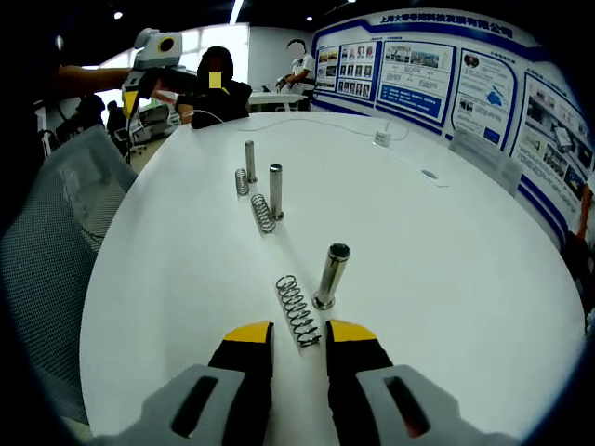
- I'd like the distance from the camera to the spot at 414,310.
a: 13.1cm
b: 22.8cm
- a: 13.1cm
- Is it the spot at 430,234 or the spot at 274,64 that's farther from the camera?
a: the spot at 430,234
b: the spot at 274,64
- b: the spot at 274,64
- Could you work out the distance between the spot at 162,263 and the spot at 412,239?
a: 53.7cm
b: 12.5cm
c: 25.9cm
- c: 25.9cm
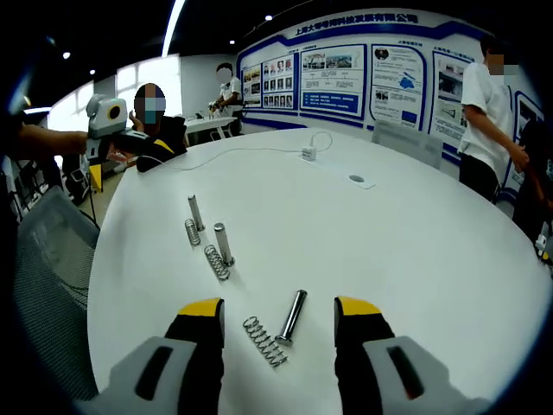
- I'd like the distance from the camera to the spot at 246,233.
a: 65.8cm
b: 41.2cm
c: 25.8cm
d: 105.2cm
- c: 25.8cm
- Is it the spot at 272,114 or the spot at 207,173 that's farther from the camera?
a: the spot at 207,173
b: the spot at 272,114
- b: the spot at 272,114
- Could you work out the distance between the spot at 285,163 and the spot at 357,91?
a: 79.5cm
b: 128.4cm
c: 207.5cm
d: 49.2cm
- c: 207.5cm
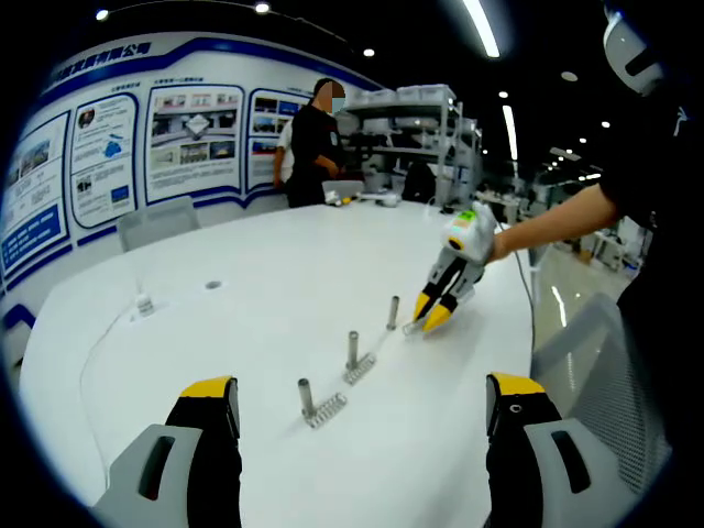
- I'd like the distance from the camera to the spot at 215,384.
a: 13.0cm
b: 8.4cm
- b: 8.4cm
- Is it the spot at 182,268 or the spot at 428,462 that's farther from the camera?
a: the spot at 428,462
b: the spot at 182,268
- b: the spot at 182,268
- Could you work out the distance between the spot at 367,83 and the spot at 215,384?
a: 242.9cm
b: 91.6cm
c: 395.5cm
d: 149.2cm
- c: 395.5cm
